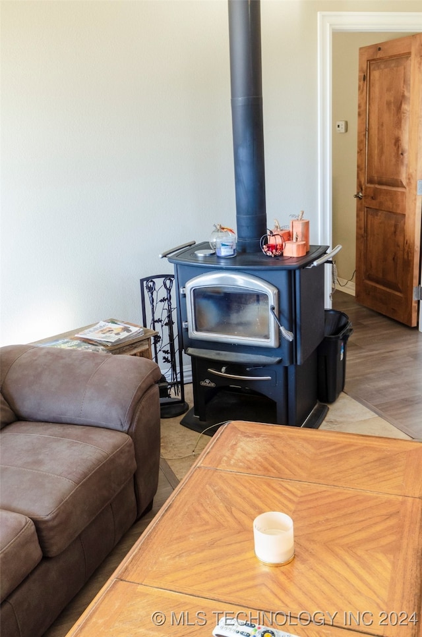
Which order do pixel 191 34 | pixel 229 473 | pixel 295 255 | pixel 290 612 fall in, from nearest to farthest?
pixel 290 612 < pixel 229 473 < pixel 295 255 < pixel 191 34

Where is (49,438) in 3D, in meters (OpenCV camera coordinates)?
(-0.54, 0.40, 2.00)

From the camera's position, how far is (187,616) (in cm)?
121

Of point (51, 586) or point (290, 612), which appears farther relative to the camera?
point (51, 586)

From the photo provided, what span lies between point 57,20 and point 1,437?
79.2 inches

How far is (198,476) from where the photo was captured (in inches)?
66.7

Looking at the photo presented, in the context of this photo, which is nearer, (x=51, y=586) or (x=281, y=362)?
(x=51, y=586)

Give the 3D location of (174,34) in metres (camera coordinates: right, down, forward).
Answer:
(-0.19, -1.47, 3.09)

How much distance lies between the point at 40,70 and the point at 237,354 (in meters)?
1.67

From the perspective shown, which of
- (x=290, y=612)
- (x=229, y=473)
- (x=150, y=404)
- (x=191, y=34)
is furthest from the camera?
(x=191, y=34)

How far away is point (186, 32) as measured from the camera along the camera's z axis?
3.11 metres

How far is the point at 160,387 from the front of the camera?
320 centimetres

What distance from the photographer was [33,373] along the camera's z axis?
221 cm

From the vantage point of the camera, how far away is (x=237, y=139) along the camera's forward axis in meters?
2.80

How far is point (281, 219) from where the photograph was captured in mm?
3533

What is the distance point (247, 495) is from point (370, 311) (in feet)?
10.9

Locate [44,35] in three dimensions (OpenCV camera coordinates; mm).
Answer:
(-797, -1357, 2850)

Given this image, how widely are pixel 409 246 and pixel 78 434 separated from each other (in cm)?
290

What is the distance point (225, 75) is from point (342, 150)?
7.08ft

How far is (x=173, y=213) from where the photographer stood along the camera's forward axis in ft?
10.9

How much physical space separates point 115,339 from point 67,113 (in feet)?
3.91

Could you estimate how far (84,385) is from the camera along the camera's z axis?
2135 millimetres

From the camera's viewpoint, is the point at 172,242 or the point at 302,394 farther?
the point at 172,242
